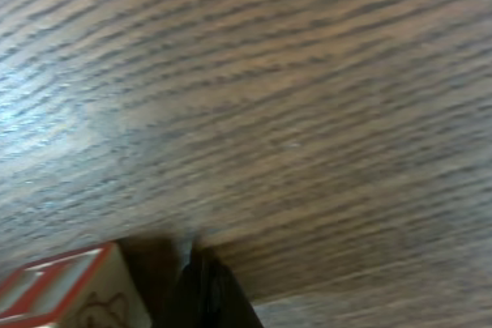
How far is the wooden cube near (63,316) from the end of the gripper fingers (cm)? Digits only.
3.3

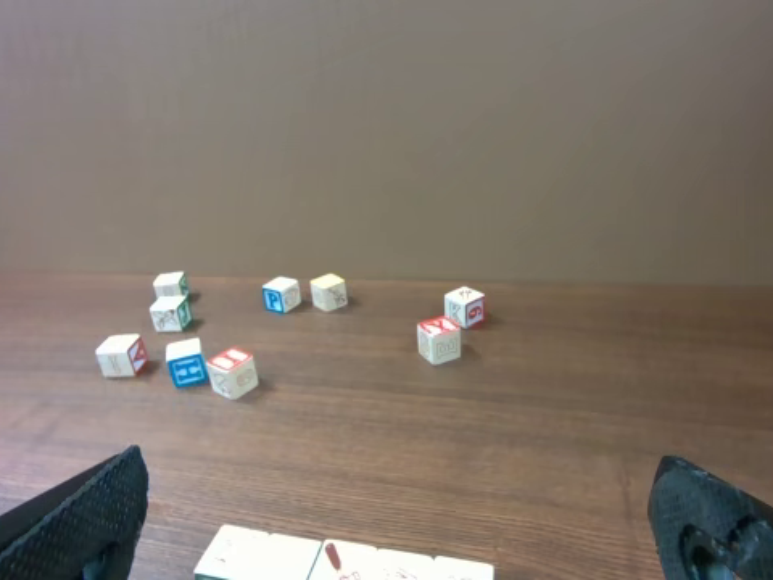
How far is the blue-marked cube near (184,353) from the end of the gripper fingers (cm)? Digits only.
41.5

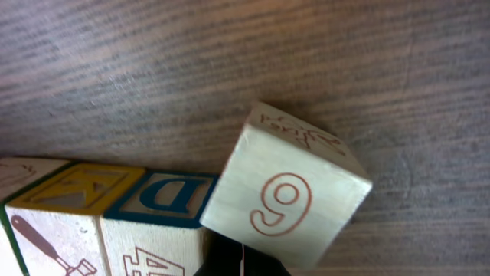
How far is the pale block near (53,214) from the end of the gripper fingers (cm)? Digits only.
6.0

